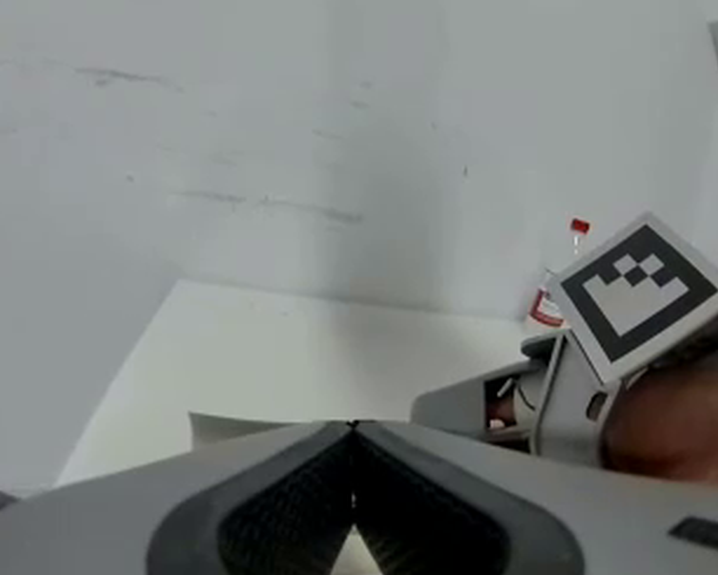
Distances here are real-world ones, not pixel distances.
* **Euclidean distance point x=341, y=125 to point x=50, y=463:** 85 cm
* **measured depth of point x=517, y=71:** 53 cm
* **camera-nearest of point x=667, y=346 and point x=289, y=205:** point x=667, y=346
